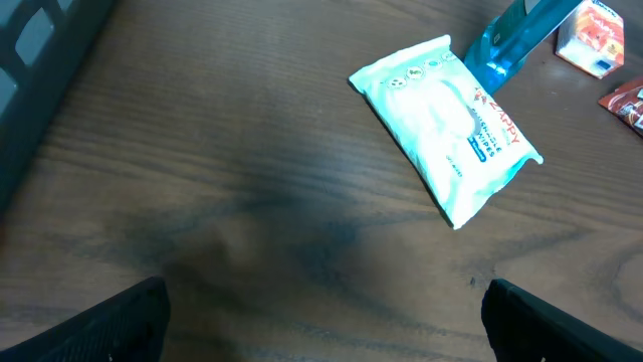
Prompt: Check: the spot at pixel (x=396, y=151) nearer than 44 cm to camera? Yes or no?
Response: yes

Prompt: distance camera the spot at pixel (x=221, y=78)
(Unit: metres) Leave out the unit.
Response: 0.222

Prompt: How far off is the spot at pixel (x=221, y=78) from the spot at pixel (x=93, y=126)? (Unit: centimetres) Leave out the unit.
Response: 8.2

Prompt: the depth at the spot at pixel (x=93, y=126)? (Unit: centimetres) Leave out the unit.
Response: 19.0

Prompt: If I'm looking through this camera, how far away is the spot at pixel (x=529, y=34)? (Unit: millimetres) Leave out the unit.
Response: 222

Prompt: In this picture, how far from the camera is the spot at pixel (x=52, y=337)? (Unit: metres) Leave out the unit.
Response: 0.061

